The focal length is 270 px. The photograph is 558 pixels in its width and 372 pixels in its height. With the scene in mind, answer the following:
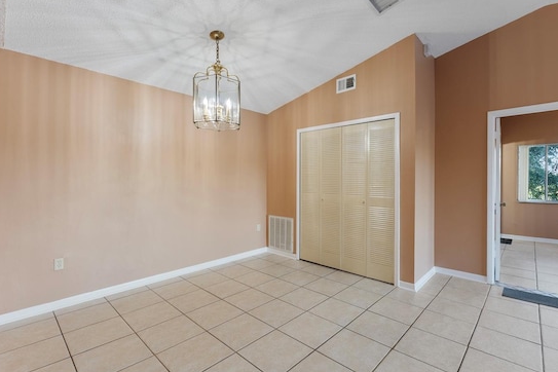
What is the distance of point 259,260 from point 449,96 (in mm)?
3776

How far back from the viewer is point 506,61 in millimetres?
3196

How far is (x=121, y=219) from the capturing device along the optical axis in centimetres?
342

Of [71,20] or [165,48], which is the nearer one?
[71,20]

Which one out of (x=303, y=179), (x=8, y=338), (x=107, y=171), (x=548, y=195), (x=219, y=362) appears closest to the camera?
(x=219, y=362)

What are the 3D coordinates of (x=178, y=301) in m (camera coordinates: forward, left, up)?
(3.13, 1.11, -1.28)

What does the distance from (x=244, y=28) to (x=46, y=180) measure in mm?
2542

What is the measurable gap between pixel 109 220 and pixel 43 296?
91 cm

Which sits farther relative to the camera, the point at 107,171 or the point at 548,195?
the point at 548,195

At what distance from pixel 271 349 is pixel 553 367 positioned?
2.05 meters

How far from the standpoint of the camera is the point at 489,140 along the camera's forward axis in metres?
3.32

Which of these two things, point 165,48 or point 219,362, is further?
point 165,48

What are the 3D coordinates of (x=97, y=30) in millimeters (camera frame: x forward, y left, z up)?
(2536, 1634, 1408)

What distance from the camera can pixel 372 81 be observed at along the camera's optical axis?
11.5 ft

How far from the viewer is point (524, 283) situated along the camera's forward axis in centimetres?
332

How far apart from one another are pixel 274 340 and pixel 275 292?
968 millimetres

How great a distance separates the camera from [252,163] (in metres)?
4.82

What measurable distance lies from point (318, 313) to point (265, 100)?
129 inches

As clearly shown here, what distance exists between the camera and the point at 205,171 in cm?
416

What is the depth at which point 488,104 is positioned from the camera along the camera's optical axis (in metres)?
3.35

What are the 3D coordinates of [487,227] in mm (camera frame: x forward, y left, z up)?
(3360, -2668, -531)

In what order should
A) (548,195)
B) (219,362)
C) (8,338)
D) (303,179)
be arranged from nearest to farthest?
(219,362) < (8,338) < (303,179) < (548,195)

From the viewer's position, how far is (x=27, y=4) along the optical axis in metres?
2.17
